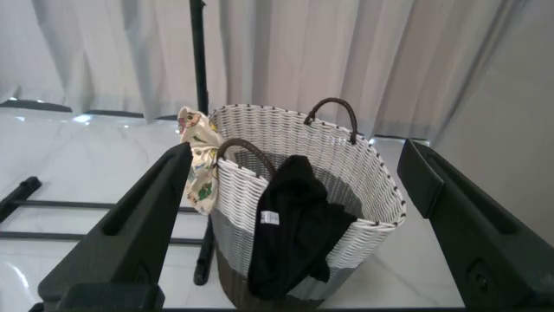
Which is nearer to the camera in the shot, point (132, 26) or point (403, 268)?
point (403, 268)

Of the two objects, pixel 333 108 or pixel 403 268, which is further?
pixel 333 108

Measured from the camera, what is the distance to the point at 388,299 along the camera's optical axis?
821 millimetres

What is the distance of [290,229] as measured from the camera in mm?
454

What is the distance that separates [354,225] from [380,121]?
124.1 centimetres

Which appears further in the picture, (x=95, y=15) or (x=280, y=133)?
(x=95, y=15)

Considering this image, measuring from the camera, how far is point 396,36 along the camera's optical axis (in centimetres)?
127.9

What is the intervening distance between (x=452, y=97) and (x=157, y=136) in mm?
1543

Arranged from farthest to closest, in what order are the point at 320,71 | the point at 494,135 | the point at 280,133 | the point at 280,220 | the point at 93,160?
the point at 320,71 → the point at 93,160 → the point at 494,135 → the point at 280,133 → the point at 280,220

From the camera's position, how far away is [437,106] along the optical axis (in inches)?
59.30

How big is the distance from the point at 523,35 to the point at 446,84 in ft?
1.503

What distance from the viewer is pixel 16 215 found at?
94.6 centimetres

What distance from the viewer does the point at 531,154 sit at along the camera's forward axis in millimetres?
873

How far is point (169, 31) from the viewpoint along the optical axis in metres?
1.355

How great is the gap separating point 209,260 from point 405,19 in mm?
1259

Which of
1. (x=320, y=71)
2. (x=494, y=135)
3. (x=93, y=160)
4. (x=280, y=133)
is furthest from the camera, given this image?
(x=320, y=71)

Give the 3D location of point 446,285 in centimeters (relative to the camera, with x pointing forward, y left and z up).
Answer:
(87.8, -54.0, -40.5)

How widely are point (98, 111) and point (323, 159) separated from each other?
140.2 cm

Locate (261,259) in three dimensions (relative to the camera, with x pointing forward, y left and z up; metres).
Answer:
(0.481, 0.023, -0.175)

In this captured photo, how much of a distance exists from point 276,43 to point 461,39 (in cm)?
87.8

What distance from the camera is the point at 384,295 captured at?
0.831 m

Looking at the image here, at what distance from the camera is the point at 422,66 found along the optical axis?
54.37 inches

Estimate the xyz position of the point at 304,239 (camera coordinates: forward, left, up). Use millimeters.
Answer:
(451, -47, -132)
